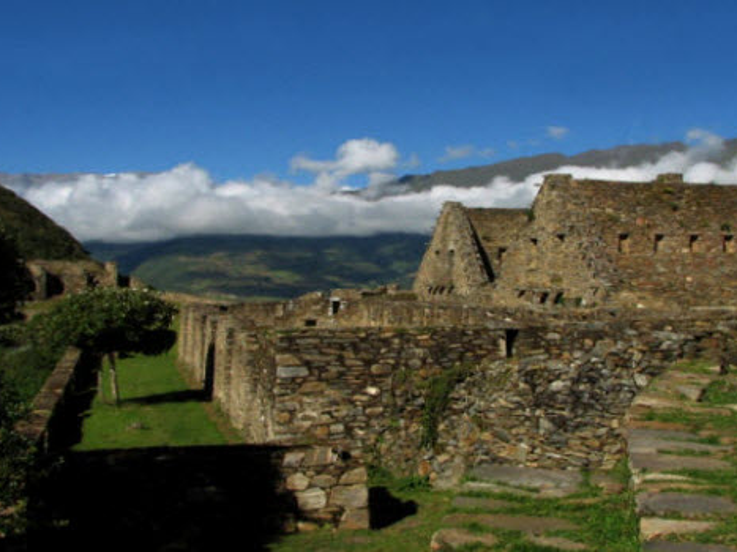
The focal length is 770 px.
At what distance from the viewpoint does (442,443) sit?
10.2 m

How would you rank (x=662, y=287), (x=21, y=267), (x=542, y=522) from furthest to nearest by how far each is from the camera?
(x=662, y=287) > (x=21, y=267) > (x=542, y=522)

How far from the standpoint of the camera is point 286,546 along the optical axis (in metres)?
7.67

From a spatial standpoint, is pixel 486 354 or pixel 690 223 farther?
pixel 690 223

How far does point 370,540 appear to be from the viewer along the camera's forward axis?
7.74 m

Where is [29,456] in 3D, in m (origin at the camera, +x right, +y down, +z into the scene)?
(-3.14, 1.68, 7.28)

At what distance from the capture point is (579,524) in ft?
21.7

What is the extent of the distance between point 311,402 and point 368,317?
14.3 m

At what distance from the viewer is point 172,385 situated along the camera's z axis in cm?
2733

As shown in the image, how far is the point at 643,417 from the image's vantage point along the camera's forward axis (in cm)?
788

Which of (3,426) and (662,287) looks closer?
(3,426)

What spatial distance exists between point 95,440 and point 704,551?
1566cm

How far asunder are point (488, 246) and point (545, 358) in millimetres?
20476

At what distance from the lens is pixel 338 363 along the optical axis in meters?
10.3

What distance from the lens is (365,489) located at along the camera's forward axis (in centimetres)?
814

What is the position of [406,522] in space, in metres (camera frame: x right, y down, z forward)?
(0.42, 2.72, 8.47)

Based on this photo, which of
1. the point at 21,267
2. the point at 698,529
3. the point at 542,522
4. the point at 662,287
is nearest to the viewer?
the point at 698,529

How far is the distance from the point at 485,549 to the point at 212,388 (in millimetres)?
17814

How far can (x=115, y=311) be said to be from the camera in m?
24.4

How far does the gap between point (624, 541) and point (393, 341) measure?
503cm

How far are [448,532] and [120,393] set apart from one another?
20.6 metres

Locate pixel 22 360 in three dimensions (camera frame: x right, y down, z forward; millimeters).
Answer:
(-13062, 3197, 29748)

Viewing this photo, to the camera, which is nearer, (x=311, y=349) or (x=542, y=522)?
(x=542, y=522)
